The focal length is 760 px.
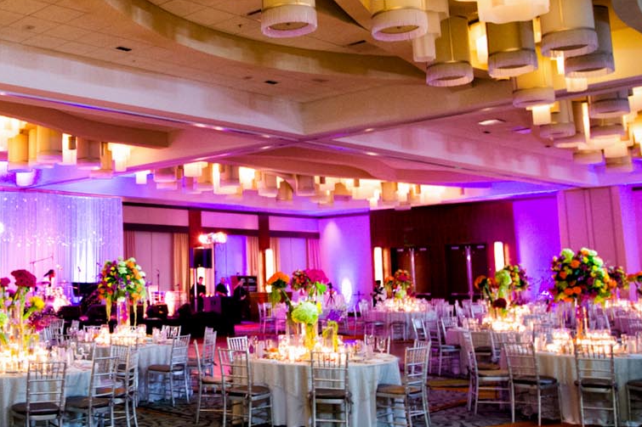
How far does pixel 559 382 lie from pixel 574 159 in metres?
9.74

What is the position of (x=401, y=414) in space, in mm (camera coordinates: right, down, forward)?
(875, 2310, 9148)

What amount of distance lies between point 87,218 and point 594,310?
540 inches

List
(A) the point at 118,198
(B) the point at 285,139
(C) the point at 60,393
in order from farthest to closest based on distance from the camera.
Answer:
1. (A) the point at 118,198
2. (B) the point at 285,139
3. (C) the point at 60,393

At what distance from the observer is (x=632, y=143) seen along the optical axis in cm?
1574

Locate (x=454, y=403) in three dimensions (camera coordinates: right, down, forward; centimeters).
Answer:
(176, 260, 1105)

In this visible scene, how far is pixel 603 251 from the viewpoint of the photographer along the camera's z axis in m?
23.1

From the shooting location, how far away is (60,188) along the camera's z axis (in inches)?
833

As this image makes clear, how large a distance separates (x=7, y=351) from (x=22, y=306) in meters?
0.55

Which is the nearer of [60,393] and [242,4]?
[60,393]

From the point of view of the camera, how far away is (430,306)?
862 inches

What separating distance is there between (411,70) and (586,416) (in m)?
5.00

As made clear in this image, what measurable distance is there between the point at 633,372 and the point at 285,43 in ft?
19.3

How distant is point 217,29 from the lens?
9.69 m

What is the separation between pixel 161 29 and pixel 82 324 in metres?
10.3

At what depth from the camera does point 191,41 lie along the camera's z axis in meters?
9.31

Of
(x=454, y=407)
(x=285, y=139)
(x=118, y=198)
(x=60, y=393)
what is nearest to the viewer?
(x=60, y=393)

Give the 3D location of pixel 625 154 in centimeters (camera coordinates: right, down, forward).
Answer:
(659, -135, 1845)

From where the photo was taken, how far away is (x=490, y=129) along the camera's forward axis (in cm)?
1693

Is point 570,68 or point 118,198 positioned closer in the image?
point 570,68

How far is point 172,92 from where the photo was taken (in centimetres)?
1148

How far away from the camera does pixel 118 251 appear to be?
2304cm
